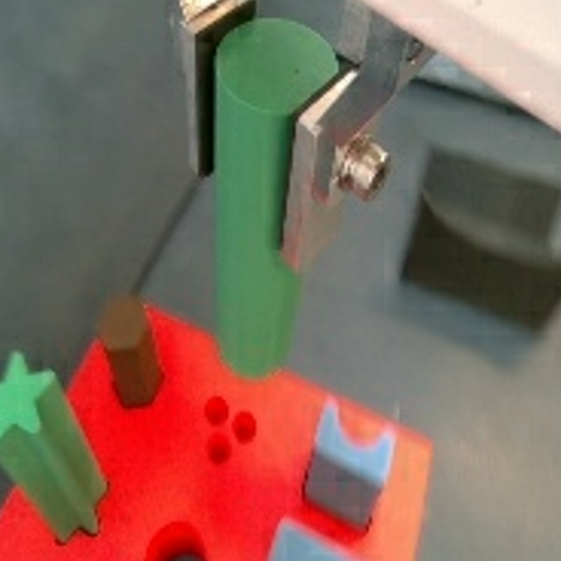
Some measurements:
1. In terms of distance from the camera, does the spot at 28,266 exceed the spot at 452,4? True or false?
True.
